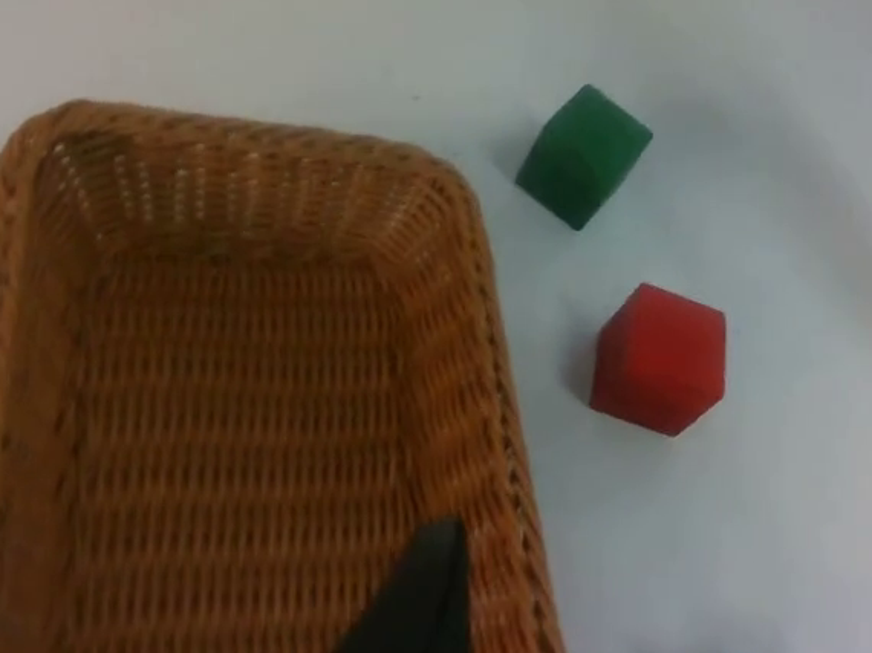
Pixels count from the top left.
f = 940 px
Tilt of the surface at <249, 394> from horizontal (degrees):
1 deg
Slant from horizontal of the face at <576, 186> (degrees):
90 deg
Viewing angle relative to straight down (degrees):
36 deg
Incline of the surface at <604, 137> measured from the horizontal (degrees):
2 deg
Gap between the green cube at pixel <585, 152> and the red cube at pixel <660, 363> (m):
0.067 metres
